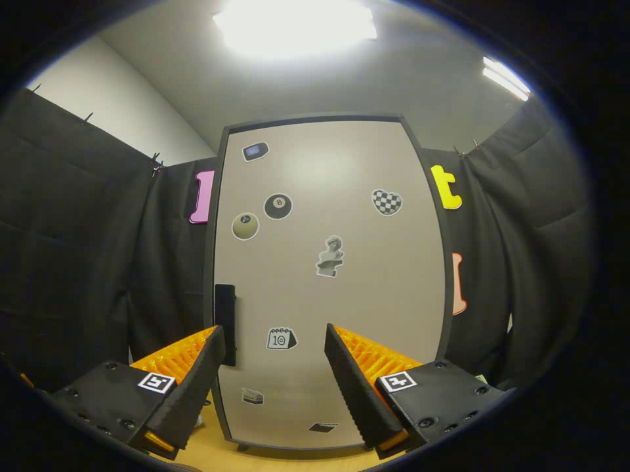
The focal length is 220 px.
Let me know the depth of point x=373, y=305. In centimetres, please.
That's 25.2 centimetres.
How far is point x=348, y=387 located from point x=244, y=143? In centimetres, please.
Straight line: 40.3 centimetres.
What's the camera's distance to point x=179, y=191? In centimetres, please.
About 93.1 centimetres from the camera.
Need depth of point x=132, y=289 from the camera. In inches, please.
It's 27.5 inches away.
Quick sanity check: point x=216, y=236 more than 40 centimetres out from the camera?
Nope
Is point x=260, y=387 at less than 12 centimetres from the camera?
Nope
